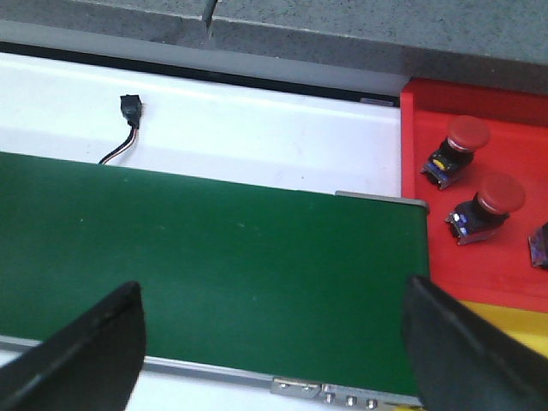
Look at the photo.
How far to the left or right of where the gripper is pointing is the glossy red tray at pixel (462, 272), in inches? Right by 6.8 in
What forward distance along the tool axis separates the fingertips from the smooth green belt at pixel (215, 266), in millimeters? About 182 mm
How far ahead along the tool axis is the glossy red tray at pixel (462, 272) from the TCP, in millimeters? About 245 mm
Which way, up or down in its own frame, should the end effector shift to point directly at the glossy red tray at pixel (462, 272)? Down
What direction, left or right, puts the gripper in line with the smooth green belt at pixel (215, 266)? Left
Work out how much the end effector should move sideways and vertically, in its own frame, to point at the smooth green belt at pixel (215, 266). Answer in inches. Left by 1.8 in, down by 3.6 in
